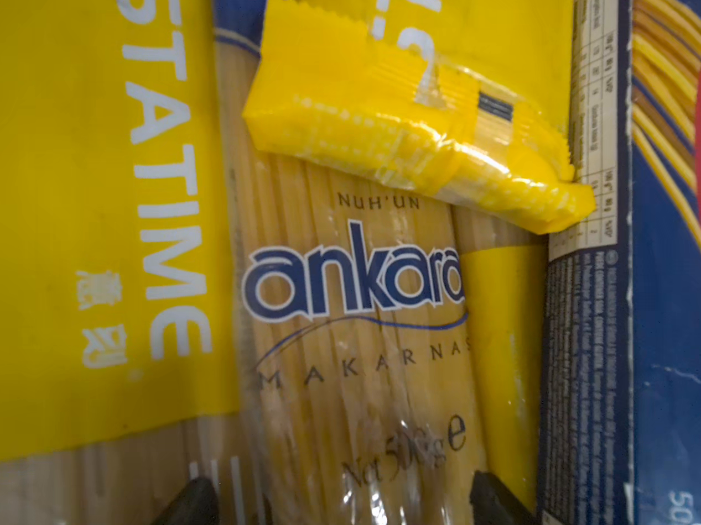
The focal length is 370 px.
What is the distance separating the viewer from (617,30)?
0.12m

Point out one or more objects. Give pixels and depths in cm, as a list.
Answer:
- ankara bag (357,341): 9.8 cm

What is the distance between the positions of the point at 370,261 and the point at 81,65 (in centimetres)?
8.6

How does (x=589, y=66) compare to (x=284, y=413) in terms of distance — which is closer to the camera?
(x=284, y=413)

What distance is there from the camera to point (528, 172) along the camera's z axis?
9.6 centimetres

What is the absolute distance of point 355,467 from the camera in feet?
0.30

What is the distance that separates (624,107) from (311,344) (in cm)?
10.8

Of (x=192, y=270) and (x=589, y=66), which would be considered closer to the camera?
(x=192, y=270)

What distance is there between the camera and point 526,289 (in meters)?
0.12

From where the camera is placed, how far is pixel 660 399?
96 millimetres

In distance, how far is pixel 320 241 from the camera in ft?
0.33

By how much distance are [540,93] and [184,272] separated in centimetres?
10.4

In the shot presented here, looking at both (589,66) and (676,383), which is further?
(589,66)

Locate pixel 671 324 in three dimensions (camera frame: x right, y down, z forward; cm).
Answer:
(8.6, 1.6, 9.9)

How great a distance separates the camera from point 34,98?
92 millimetres

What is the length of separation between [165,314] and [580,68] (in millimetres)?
138

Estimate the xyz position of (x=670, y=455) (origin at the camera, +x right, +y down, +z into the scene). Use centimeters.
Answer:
(8.2, 4.6, 9.3)

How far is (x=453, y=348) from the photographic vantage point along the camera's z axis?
112 mm
